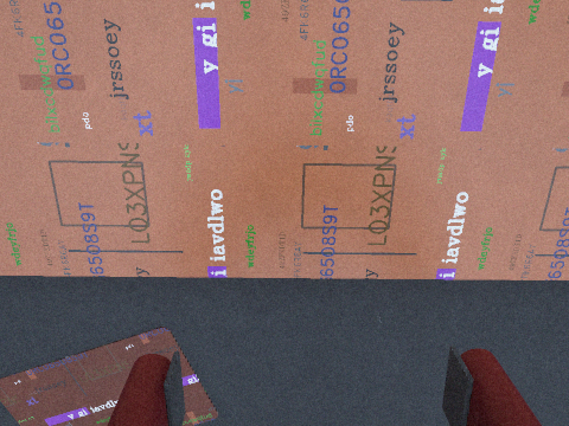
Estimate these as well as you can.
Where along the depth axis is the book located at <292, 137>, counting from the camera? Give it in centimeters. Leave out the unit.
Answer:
14.2
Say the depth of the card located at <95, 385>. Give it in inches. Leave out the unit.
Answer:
8.2
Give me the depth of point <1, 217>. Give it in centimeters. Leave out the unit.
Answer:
15.2
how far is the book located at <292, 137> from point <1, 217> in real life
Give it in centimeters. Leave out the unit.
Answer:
9.5
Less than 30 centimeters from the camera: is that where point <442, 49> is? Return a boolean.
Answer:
true
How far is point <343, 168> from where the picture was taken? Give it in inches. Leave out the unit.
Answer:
5.8
